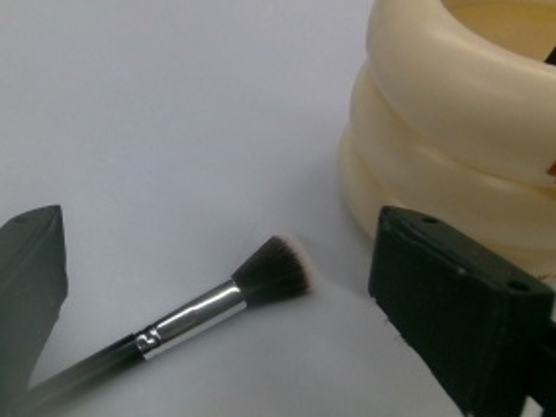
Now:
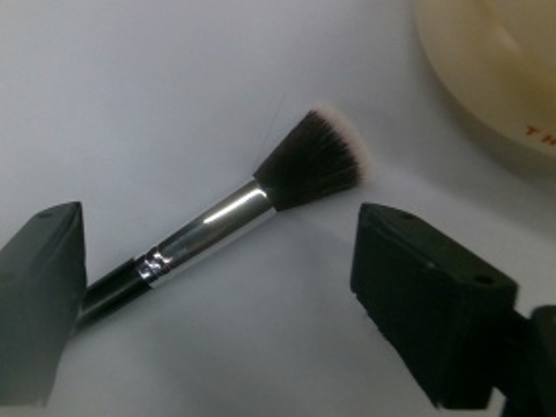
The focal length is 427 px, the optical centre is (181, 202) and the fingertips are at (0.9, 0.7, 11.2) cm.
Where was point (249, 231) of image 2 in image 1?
[226, 318]
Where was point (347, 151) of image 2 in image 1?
[300, 265]
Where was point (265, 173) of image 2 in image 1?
[241, 274]
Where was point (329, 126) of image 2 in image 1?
[288, 246]
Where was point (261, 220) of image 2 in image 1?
[235, 310]
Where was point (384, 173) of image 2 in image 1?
[326, 286]
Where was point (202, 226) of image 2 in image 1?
[191, 310]
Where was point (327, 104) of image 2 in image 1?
[286, 233]
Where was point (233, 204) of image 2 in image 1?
[215, 297]
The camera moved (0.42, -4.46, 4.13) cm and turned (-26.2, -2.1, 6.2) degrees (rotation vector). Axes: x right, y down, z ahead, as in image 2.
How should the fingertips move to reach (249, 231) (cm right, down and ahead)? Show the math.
Match in image 1: (226, 318)
Lens distortion: small
Without the rotation = (226, 318) rotated by (26.2, 2.1, -6.2) degrees = (243, 113)
Parallax in y = 113 − 231 = -118 px
Pixels from centre = 113 − 202 = -89 px
Depth = (focal length × move down − pixels from centre × move ahead) ÷ parallax = (427 × (-4.46) − (-89) × 4.13) ÷ (-118) = (-1904.42 − (-367.57)) ÷ (-118) = -1536.85 ÷ (-118) = 13.0 cm
Right of the camera = (x − centre x) × depth ÷ focal length = (249 − 181) × 13.0 ÷ 427 = 2.1 cm
Down from the camera = (y − centre y) × depth ÷ focal length = (231 − 202) × 13.0 ÷ 427 = 0.9 cm
Offset = (right, down, depth) − fingertips = (2.1, 0.9, 13.0) − (0.9, 0.7, 11.2) = (1.2, 0.2, 1.8) cm
Between the fingers? no
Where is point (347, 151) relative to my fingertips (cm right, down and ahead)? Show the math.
Match in image 1: (300, 265)
Lens distortion: small
Without the rotation = (300, 265) rotated by (26.2, 2.1, -6.2) degrees = (319, 49)
Parallax in y = 49 − 151 = -102 px
Pixels from centre = 49 − 202 = -153 px
Depth = (focal length × move down − pixels from centre × move ahead) ÷ parallax = (427 × (-4.46) − (-153) × 4.13) ÷ (-102) = (-1904.42 − (-631.89)) ÷ (-102) = -1272.53 ÷ (-102) = 12.5 cm
Right of the camera = (x − centre x) × depth ÷ focal length = (347 − 181) × 12.5 ÷ 427 = 4.9 cm
Down from the camera = (y − centre y) × depth ÷ focal length = (151 − 202) × 12.5 ÷ 427 = -1.5 cm
Offset = (right, down, depth) − fingertips = (4.9, -1.5, 12.5) − (0.9, 0.7, 11.2) = (4.0, -2.2, 1.3) cm
Between the fingers? no
